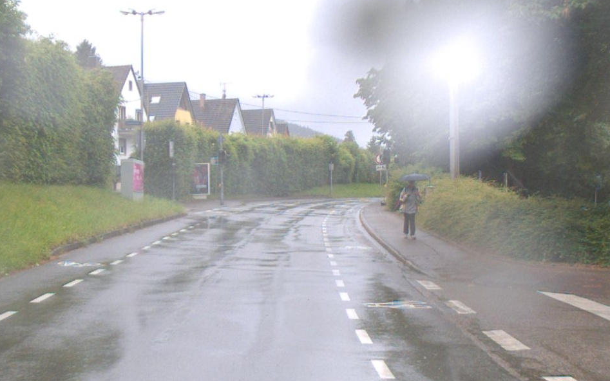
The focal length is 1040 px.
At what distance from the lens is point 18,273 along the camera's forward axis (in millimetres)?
17464

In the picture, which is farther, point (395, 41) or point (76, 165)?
point (395, 41)

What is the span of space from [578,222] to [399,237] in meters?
8.15

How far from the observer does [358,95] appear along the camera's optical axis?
79300mm

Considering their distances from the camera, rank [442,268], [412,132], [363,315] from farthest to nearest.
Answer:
[412,132] > [442,268] > [363,315]

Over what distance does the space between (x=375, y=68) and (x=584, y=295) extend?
63.8 m

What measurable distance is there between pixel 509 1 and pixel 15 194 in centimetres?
1546

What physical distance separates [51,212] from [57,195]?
4.30m

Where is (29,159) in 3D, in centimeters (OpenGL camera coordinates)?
(-836, 91, -3126)

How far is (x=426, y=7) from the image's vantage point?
53096 mm

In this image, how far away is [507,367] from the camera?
9271 millimetres

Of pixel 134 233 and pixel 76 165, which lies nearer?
pixel 134 233

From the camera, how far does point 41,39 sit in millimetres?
34000

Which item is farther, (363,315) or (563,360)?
(363,315)

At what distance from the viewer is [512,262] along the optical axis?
19467 millimetres

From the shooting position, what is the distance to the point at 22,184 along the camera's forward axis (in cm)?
3052

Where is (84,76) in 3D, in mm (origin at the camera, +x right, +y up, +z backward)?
(-8397, 4110, -39263)

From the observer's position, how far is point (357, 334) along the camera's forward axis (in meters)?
11.3

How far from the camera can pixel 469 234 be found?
24254mm

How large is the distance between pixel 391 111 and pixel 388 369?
59294mm

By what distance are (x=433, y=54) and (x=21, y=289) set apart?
35.9 meters

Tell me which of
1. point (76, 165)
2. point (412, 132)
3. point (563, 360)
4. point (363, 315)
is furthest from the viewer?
point (412, 132)

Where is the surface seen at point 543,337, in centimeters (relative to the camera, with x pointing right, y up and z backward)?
(253, -149, -1114)
